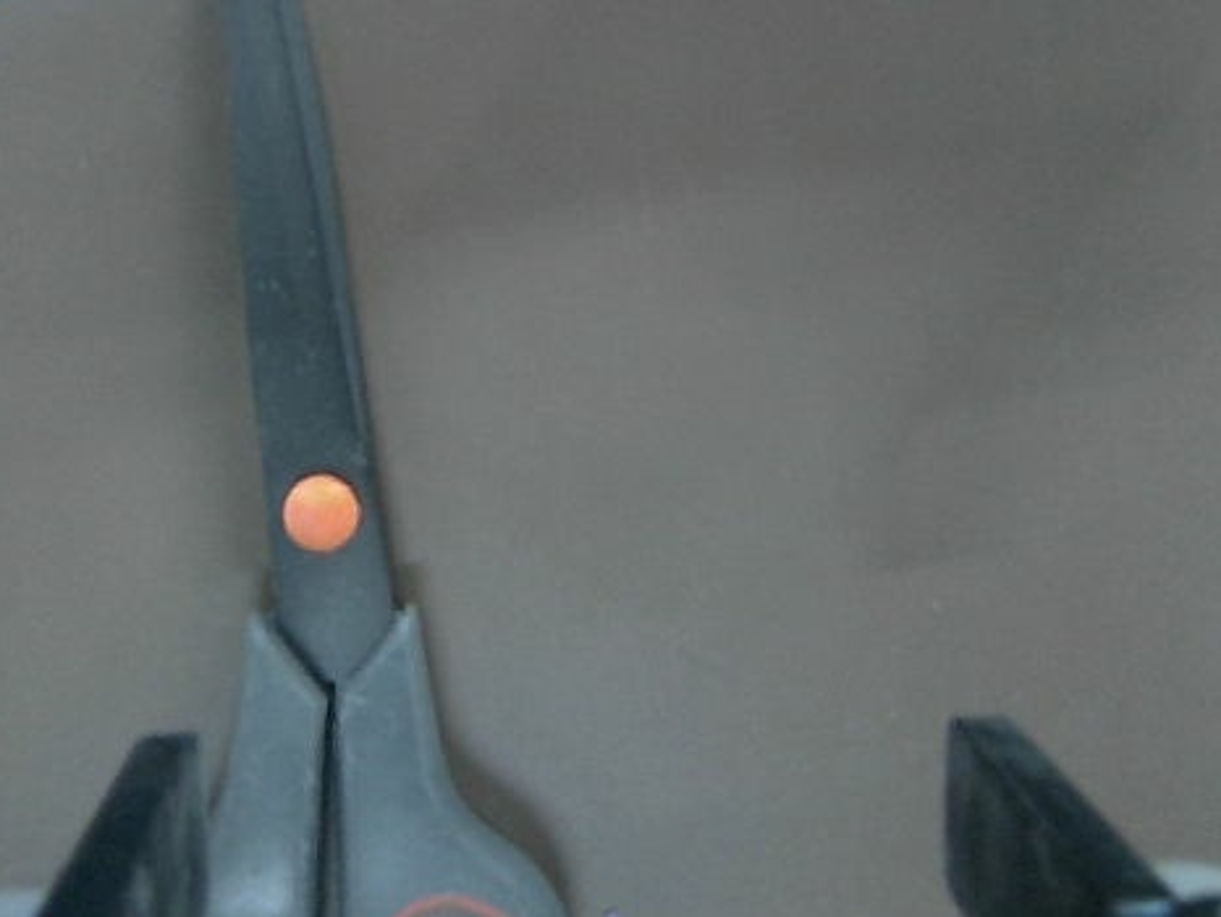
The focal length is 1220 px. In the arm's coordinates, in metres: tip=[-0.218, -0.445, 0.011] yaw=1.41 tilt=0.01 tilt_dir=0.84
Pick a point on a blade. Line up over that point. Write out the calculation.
Blade: pixel (334, 596)
Spot straight below the gripper: (560, 717)
Offset right in the picture ≈ -0.031 m
Offset up in the picture ≈ 0.020 m
Picture right, in the arm's axes = (cos(yaw), sin(yaw)) = (cos(1.41), sin(1.41)) = (0.160, 0.987)
Picture up, in the arm's axes = (-sin(yaw), cos(yaw)) = (-0.987, 0.160)
Move = offset right * picture right + offset up * picture up = -0.031 * (0.160, 0.987) + 0.020 * (-0.987, 0.160) = (-0.025, -0.027) m
Target = tip + move = (-0.218, -0.445) + (-0.025, -0.027) = (-0.243, -0.472) m
Length of the move = sqrt((-0.025)^2 + (-0.027)^2) = 0.037 m
Already lined up (within 0.02 m)? 0.037 >= 0.02, so no
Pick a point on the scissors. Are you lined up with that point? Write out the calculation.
Scissors: pixel (347, 839)
Spot straight below the gripper: (560, 717)
Offset right in the picture ≈ -0.030 m
Offset up in the picture ≈ -0.013 m
Picture right, in the arm's axes = (cos(yaw), sin(yaw)) = (cos(1.41), sin(1.41)) = (0.160, 0.987)
Picture up, in the arm's axes = (-sin(yaw), cos(yaw)) = (-0.987, 0.160)
Move = offset right * picture right + offset up * picture up = -0.030 * (0.160, 0.987) + (-0.013) * (-0.987, 0.160) = (0.008, -0.032) m
Target = tip + move = (-0.218, -0.445) + (0.008, -0.032) = (-0.210, -0.477) m
Length of the move = sqrt(0.008^2 + (-0.032)^2) = 0.033 m
Lined up (within 0.02 m)? 0.033 >= 0.02, so no
